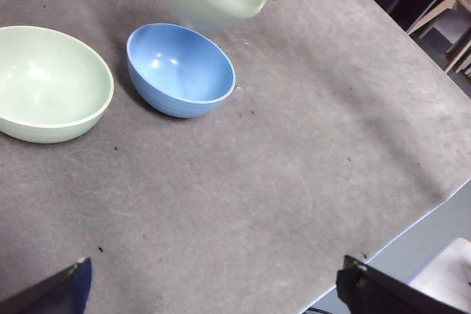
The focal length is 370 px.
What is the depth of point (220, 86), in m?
0.47
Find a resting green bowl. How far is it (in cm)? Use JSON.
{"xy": [36, 81], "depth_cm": 40.2}
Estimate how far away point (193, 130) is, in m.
0.47
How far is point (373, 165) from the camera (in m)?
0.57
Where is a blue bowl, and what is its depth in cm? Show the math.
Pixel: (179, 69)
Opposite edges: (137, 29), (215, 106)
Apparent size = sqrt((215 - 137)^2 + (106 - 29)^2) = 110 px
True size: about 13.7 cm
Distance = focal length * true size / apparent size = 370 * 13.7 / 110 = 46.1 cm
